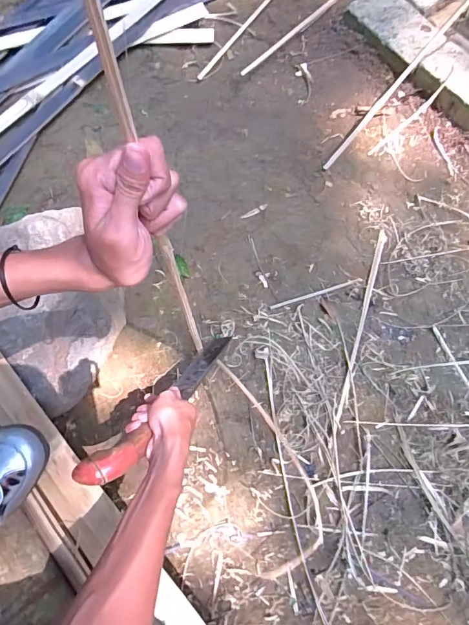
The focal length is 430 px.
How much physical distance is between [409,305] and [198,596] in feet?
2.104

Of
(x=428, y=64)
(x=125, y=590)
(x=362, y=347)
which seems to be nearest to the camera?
(x=125, y=590)

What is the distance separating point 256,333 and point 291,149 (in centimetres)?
41.7

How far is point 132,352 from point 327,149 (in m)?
0.598

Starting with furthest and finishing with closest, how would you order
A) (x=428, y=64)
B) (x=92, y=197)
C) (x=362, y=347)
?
(x=428, y=64), (x=362, y=347), (x=92, y=197)

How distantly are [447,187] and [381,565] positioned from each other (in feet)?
2.463

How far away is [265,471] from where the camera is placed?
29.26 inches

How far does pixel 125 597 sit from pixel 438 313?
0.742m

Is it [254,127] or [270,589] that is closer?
[270,589]

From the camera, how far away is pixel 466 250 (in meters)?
0.880

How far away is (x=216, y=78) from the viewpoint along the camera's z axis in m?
0.964

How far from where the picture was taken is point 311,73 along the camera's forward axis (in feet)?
3.154

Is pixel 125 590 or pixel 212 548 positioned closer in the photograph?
pixel 125 590

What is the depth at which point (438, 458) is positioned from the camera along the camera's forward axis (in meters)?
0.756

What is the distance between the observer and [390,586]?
27.71 inches

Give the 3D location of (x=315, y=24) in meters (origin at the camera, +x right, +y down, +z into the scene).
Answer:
(0.185, -0.658, 0.977)

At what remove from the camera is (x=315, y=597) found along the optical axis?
27.53 inches

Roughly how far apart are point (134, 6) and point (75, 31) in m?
0.156

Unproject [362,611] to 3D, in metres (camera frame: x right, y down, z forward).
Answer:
(0.209, 0.486, 0.695)

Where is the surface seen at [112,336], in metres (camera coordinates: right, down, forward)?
(-0.189, 0.038, 0.663)

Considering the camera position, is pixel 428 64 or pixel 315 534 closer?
pixel 315 534

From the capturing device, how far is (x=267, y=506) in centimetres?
73.5

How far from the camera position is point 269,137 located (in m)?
0.929
